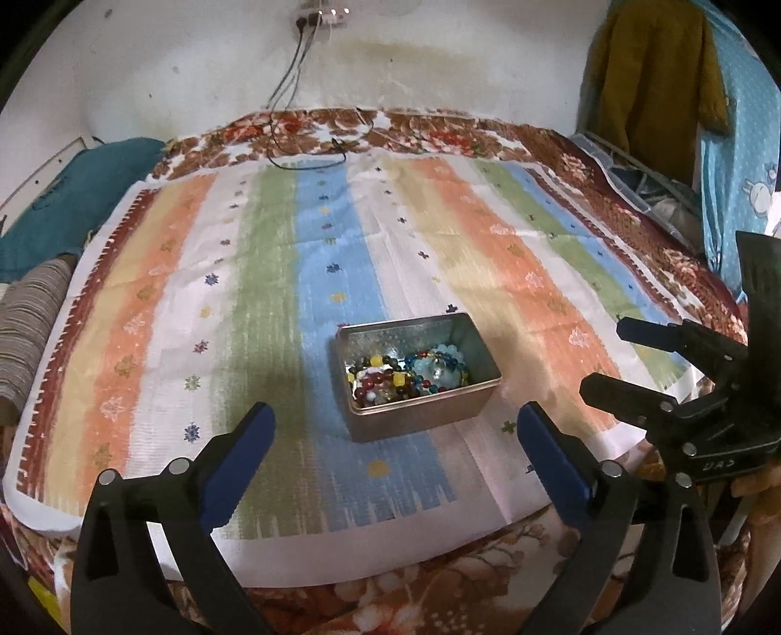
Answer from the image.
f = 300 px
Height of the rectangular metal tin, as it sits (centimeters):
6
